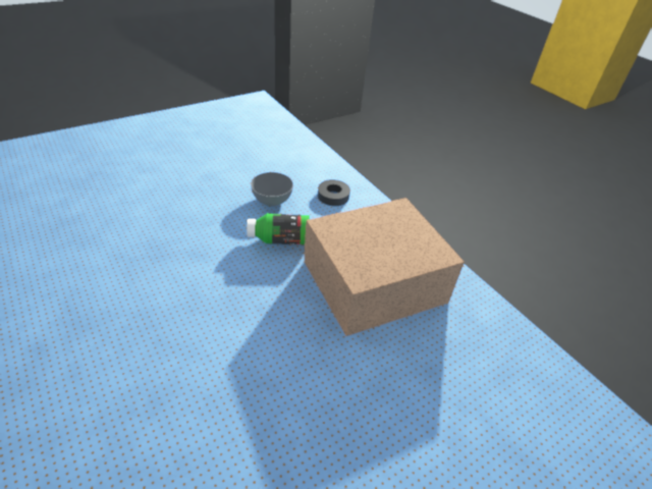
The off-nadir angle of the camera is 48°.
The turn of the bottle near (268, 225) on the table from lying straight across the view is 2°.
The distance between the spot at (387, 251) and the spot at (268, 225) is 21.6 cm.
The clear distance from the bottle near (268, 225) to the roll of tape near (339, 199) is 9.1 cm.
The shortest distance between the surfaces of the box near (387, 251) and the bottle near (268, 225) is 2.3 cm.
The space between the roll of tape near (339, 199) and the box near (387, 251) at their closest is 12.3 cm.
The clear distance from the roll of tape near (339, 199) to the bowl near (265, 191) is 5.3 cm.
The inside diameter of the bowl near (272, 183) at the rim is 7.9 cm.
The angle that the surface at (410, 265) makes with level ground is 0°.
